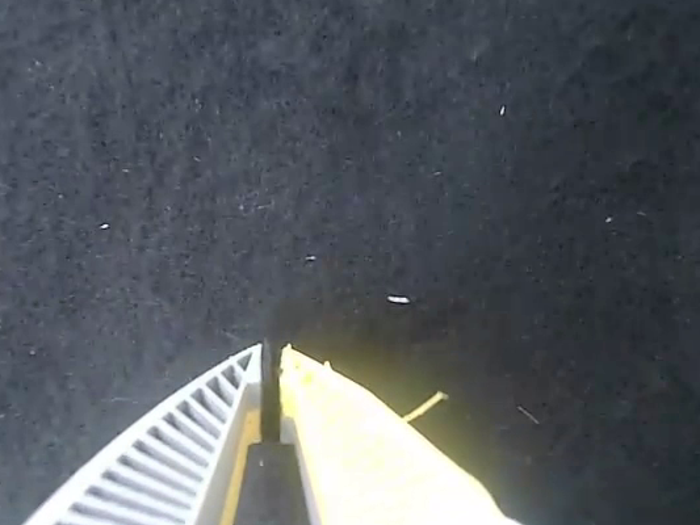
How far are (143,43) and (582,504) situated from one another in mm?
142

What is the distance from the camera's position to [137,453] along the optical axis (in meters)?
0.091

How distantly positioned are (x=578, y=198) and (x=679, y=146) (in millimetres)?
24

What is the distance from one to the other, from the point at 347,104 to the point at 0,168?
0.271 ft

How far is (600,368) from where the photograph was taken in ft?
0.432

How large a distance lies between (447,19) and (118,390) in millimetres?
112

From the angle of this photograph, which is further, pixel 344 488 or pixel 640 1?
pixel 640 1

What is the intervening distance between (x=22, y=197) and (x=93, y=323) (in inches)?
1.34

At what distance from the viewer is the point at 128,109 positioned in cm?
13.8

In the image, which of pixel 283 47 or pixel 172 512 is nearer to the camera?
pixel 172 512

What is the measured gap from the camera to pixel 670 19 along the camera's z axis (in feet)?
0.447

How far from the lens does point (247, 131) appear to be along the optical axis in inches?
5.38

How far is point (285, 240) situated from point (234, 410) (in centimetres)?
4.4

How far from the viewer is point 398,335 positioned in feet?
0.436

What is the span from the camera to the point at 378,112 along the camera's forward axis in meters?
0.136

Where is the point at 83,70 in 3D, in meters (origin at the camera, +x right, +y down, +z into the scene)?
(-0.062, -0.045, 0.139)

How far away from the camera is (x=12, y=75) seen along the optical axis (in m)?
0.139

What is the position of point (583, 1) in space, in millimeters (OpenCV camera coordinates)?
(52, -58, 137)

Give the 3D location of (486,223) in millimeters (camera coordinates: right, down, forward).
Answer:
(30, -9, 134)

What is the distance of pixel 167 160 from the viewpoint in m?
0.137

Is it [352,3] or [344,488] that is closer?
[344,488]
